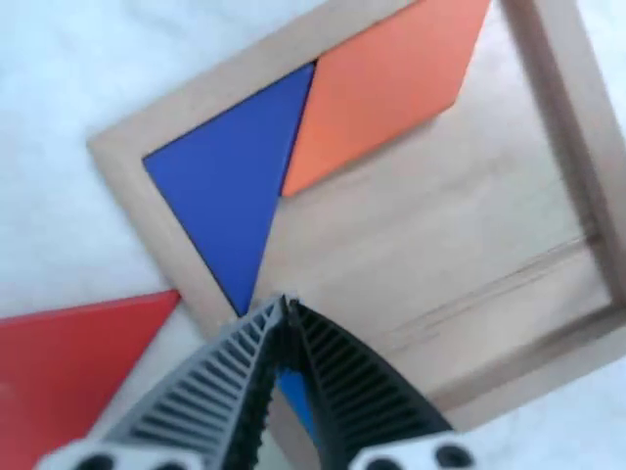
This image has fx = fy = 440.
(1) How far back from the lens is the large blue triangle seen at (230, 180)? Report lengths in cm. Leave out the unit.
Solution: 11
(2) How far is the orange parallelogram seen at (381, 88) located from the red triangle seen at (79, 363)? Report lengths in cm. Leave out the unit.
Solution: 11
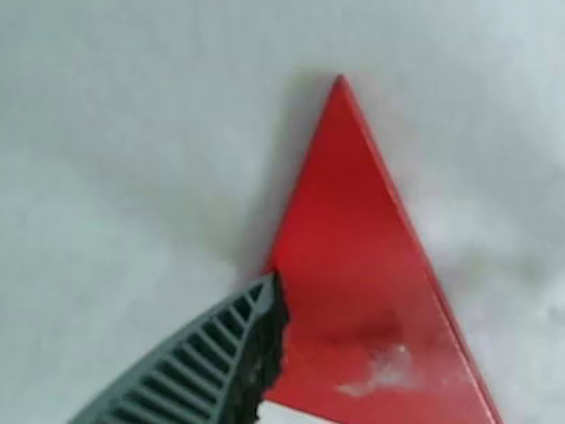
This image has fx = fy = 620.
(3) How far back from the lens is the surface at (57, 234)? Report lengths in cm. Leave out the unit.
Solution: 12
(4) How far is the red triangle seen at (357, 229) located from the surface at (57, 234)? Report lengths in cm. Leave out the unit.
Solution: 6
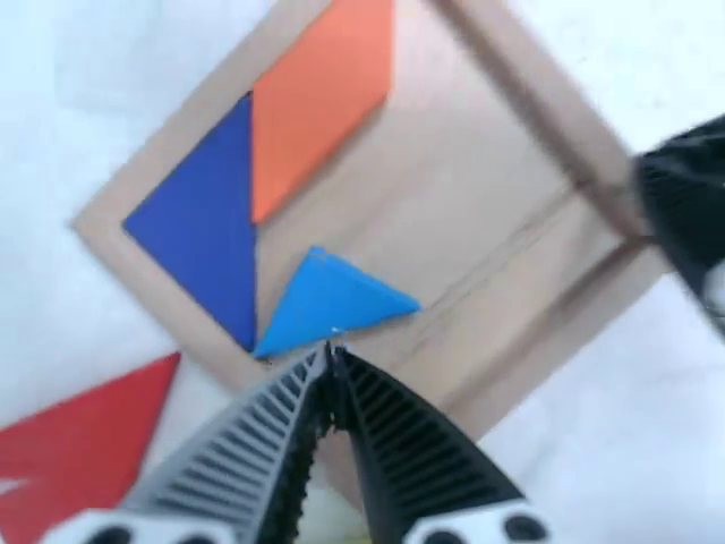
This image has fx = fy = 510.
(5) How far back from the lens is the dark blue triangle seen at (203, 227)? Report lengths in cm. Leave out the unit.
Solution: 14
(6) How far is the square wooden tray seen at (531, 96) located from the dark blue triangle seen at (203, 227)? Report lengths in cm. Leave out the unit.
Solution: 9
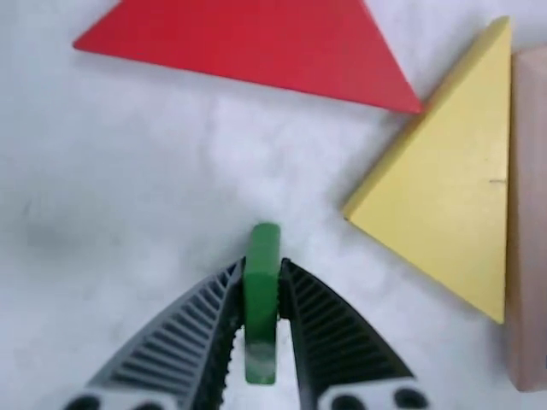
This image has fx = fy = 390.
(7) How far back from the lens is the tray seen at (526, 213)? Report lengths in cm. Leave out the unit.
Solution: 12
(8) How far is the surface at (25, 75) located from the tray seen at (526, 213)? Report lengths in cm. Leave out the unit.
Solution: 15
